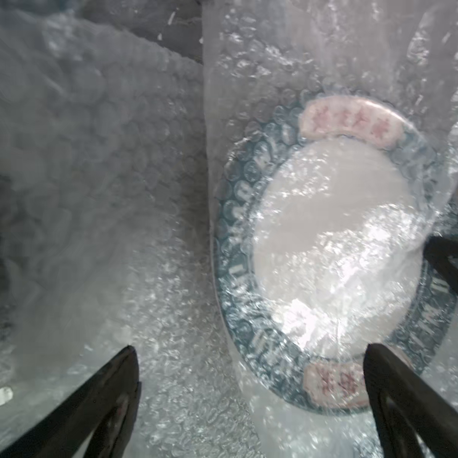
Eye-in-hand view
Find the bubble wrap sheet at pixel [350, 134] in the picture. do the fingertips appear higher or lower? lower
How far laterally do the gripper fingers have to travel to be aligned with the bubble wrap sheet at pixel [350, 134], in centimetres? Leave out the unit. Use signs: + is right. 6.1
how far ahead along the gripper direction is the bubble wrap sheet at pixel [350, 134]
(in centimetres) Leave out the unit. 10.5
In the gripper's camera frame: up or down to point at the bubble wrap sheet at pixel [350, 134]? up
